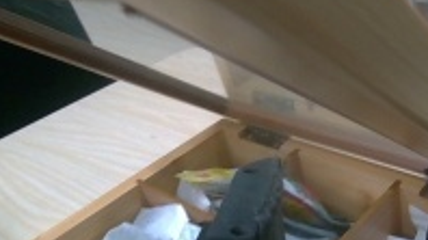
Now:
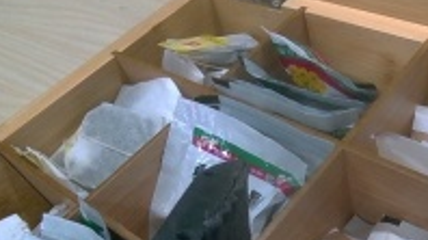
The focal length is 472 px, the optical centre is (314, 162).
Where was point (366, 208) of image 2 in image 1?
out of view
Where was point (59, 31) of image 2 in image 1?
[96, 155]
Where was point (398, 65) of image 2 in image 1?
[372, 201]
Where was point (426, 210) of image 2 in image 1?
out of view
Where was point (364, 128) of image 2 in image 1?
out of view
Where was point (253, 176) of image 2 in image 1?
out of view
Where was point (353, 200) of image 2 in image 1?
out of view
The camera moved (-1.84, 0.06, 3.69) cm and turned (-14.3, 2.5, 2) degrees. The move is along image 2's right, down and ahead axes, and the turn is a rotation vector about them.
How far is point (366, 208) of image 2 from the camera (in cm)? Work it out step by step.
Match in image 1: out of view, so can't triangulate
Depth by eye: about 19.1 cm
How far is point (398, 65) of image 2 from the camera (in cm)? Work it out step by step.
Match in image 1: (372, 201)
Lens distortion: small
With the camera's turn undone = (372, 201) rotated by (14.3, -2.5, -2) degrees = (351, 81)
Parallax in x = 351 - 398 = -47 px
Pixels from centre = 351 - 314 = 37 px
Depth = (focal length * move right - pixels from centre * move ahead) / parallax = (472 * (-1.84) - 37 * 3.69) / (-47) = (-868.48 - 136.53) / (-47) = -1005.01 / (-47) = 21.4 cm
